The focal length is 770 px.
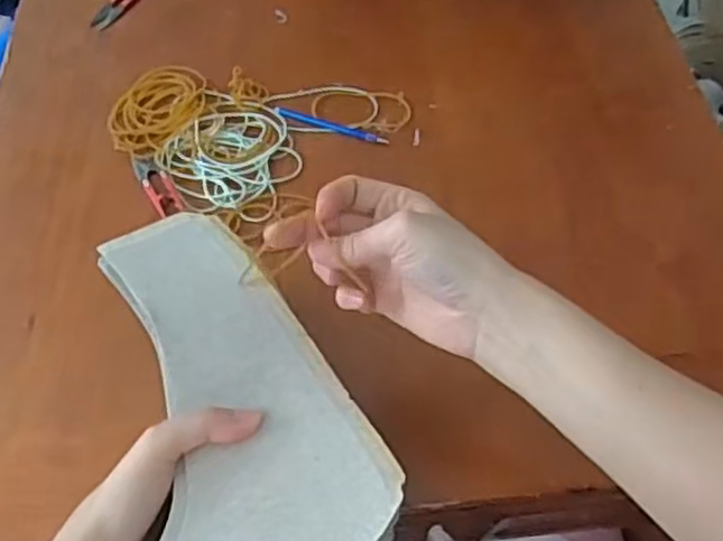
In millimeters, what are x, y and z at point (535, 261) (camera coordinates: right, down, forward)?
(126, -7, 561)

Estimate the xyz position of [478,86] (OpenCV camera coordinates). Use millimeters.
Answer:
(101, -159, 662)

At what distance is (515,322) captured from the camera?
0.38m

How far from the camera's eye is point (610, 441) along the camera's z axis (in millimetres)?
358

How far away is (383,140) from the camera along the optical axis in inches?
25.18

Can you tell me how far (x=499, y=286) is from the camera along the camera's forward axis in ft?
1.24

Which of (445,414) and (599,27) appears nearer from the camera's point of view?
(445,414)

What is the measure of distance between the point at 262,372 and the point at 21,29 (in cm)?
51.9

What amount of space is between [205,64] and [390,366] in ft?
1.16

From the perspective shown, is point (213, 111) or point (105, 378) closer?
point (105, 378)

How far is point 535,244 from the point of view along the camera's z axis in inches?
22.34

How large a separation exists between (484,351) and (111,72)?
0.49 meters

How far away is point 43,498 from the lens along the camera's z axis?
0.50 meters

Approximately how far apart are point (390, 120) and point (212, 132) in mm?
152

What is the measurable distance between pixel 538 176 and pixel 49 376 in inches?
15.37

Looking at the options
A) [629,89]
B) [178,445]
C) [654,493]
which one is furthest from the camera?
[629,89]

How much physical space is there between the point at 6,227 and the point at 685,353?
0.52m

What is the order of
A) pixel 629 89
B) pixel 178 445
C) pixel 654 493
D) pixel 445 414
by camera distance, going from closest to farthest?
pixel 654 493, pixel 178 445, pixel 445 414, pixel 629 89

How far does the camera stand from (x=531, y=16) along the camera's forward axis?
0.69 m

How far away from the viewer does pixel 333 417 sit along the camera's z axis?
16.39 inches

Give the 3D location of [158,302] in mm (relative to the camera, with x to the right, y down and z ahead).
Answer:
(-117, 18, 447)

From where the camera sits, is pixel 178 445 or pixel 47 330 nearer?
pixel 178 445

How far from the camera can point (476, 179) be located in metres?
0.61
